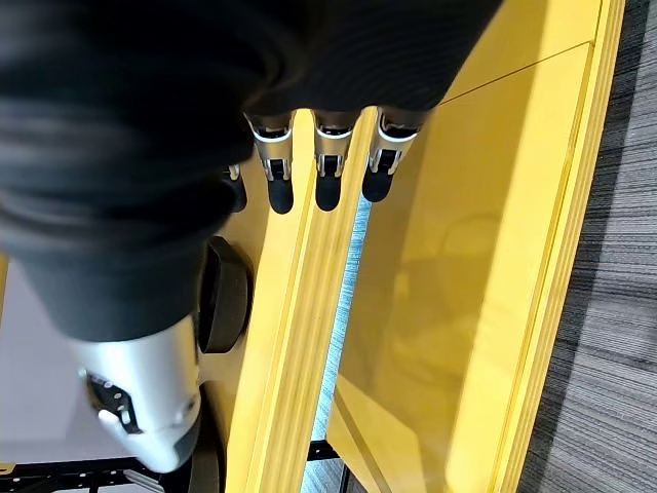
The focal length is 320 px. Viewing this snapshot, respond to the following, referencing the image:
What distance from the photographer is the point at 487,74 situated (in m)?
0.555

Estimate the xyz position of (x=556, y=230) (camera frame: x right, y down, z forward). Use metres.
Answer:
(0.335, -0.041, 0.440)

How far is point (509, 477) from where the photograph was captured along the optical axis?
1.520 ft

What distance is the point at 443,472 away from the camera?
0.531m

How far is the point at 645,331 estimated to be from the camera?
0.479 meters

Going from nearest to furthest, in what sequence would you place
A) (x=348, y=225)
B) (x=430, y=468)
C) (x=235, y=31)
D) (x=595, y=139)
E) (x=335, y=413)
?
(x=235, y=31), (x=348, y=225), (x=595, y=139), (x=430, y=468), (x=335, y=413)

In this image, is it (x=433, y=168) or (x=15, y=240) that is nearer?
(x=15, y=240)

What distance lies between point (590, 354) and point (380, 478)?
440 millimetres

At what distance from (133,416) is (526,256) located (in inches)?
20.69

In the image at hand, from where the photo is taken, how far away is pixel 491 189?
0.525m

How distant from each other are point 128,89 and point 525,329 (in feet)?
1.766

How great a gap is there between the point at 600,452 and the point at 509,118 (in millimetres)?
546

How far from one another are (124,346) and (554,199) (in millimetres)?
540

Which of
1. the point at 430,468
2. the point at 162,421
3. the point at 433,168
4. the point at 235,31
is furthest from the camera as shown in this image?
the point at 433,168

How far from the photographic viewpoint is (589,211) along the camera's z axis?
562 mm

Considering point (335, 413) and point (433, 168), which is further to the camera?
point (335, 413)

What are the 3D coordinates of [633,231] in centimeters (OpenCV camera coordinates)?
(51.3, -4.7, 50.8)

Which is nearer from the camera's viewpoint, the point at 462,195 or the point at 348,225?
the point at 348,225

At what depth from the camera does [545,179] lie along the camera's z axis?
1.501ft

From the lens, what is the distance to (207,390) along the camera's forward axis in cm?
50.0

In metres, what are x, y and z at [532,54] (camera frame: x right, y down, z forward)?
(0.338, -0.314, 0.491)

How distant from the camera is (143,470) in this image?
0.672 metres
